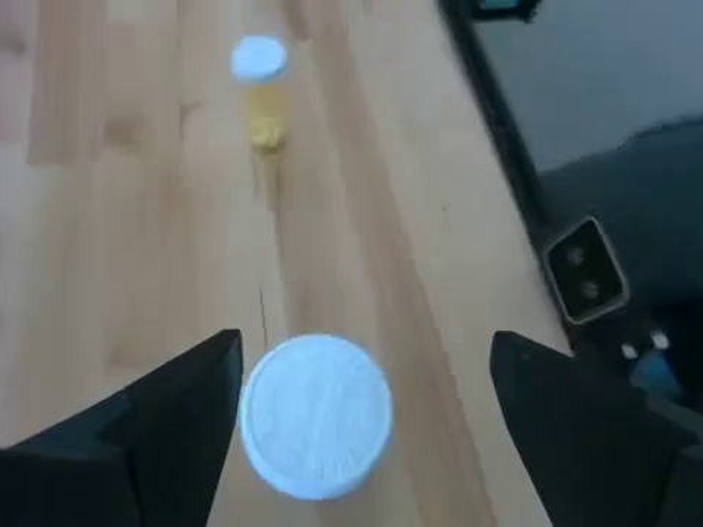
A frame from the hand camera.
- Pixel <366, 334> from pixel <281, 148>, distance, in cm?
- 12.0 centimeters.
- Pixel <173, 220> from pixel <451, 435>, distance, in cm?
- 17.8 centimeters.
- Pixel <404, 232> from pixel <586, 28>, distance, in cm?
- 21.7 centimeters.
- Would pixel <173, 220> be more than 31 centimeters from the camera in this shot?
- No.
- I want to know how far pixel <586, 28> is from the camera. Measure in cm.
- 34.1 centimeters.
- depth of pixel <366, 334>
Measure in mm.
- 235 millimeters.
